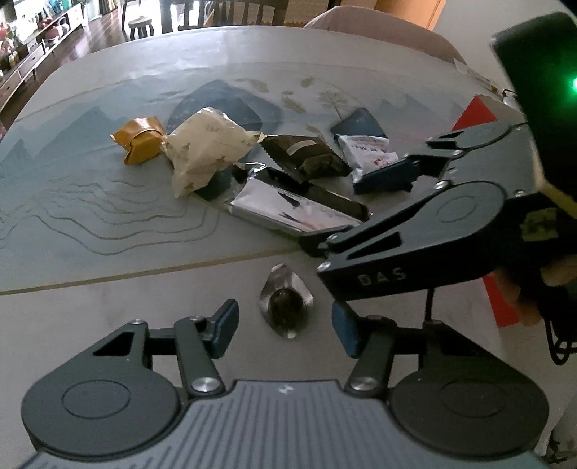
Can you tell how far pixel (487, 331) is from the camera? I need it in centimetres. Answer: Approximately 19.3 cm.
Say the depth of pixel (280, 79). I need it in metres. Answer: 0.309 m.
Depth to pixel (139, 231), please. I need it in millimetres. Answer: I'd say 190 mm.
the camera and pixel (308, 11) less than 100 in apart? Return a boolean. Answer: true
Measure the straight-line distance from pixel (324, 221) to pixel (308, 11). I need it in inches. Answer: Close to 75.8 in.
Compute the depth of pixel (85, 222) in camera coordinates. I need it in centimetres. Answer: Somewhere near 18.5 cm.
